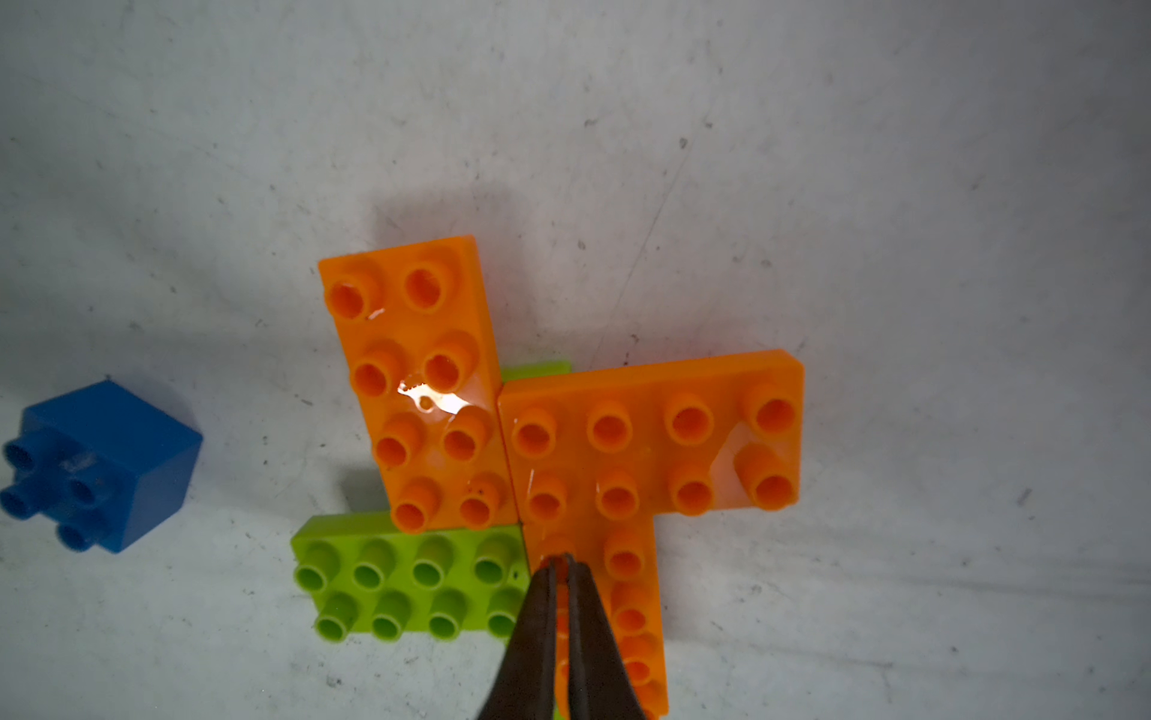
> To make the lime-green brick at (389, 583) bump the blue brick at (102, 456) by a sideways shove, should the shove go leftward or rightward, as the camera sees it?
Leftward.
> From the camera's spot, on which side of the lime-green brick at (389, 583) should I tell someone to look for the blue brick at (102, 456), right or left?
Left.
